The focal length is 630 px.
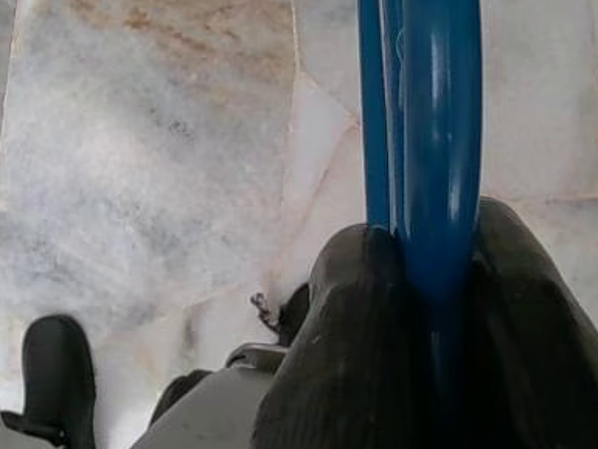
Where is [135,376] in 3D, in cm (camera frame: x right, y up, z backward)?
(-17.2, -16.1, -66.8)

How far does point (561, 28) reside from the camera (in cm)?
64.4

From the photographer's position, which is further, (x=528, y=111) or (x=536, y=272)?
(x=528, y=111)

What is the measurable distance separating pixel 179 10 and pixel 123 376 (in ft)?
1.297

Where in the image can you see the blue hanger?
[423,44]

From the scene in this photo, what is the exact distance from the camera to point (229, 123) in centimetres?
66.8

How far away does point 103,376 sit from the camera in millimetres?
673

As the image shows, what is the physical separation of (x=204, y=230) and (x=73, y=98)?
0.664 feet

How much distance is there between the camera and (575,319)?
0.064m

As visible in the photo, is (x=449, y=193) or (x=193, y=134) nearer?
(x=449, y=193)

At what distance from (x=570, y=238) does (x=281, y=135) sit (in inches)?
12.56

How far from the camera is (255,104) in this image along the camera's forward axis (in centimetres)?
66.6

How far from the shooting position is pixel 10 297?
685mm

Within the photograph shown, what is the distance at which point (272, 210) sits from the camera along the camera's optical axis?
660 mm

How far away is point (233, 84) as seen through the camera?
0.670 m

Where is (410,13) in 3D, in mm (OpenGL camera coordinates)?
(13, 25, -73)

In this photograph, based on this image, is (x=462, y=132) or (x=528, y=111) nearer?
(x=462, y=132)

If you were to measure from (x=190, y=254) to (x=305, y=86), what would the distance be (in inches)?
8.44
